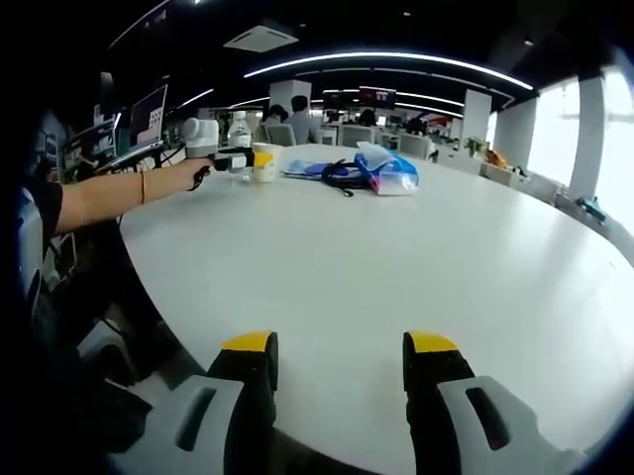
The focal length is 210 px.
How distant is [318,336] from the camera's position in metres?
0.146

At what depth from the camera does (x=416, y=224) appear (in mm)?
315

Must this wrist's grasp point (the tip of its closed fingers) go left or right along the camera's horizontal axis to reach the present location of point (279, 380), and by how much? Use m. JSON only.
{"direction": "left", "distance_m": 0.045}

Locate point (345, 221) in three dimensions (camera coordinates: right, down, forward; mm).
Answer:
(20, -32, 310)

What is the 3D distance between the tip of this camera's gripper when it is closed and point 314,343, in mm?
32

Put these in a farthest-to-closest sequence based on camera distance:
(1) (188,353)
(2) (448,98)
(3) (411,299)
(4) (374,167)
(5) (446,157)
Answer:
(2) (448,98) → (5) (446,157) → (4) (374,167) → (3) (411,299) → (1) (188,353)

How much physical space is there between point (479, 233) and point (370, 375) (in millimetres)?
324

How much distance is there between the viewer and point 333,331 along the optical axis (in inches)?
5.93

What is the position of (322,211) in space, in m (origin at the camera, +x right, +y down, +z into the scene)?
(-0.014, -0.050, 0.335)

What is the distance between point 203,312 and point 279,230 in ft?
0.507

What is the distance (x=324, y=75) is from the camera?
469.5 cm

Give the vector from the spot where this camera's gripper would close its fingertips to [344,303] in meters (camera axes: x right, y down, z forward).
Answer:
(0.000, -0.003, 0.049)

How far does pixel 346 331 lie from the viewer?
15.1cm

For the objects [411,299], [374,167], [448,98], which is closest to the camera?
[411,299]

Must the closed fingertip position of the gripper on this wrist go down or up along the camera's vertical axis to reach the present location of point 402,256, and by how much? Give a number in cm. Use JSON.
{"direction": "up", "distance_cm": 3.9}

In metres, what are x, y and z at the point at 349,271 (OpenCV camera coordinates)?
(0.018, 0.030, 0.213)

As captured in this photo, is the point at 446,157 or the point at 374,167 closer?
the point at 374,167

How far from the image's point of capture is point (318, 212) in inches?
13.06

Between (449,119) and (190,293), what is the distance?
262.25 inches

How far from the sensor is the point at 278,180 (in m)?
0.482

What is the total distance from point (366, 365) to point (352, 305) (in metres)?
0.058

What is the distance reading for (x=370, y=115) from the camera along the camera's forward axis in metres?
2.206

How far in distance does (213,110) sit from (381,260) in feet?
22.527

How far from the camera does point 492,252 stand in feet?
0.837

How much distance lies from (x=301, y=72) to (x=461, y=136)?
4875 mm

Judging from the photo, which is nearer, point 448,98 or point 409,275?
point 409,275
